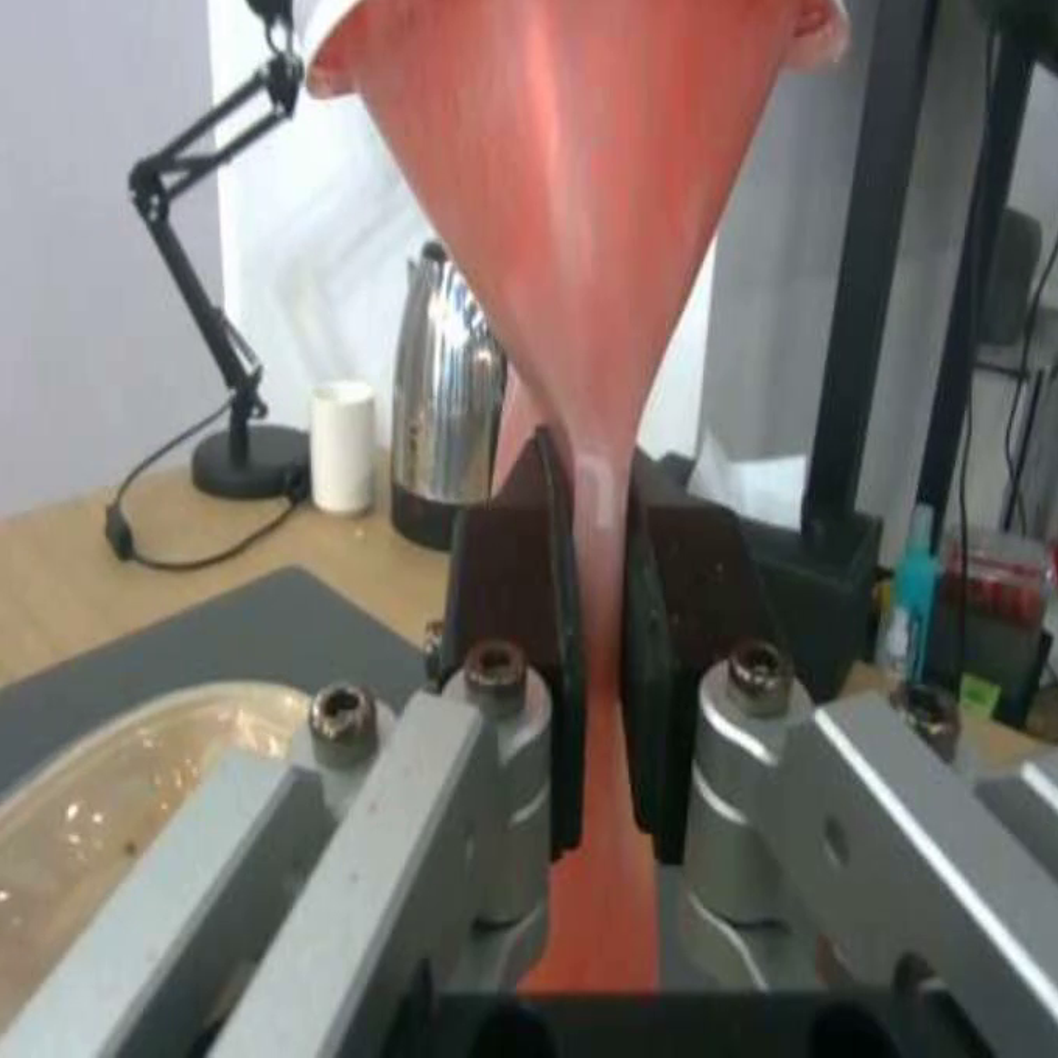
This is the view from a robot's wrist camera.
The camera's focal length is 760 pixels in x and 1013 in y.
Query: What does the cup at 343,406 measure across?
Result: 6.7 centimeters
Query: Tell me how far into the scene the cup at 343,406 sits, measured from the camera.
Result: 78.6 centimeters
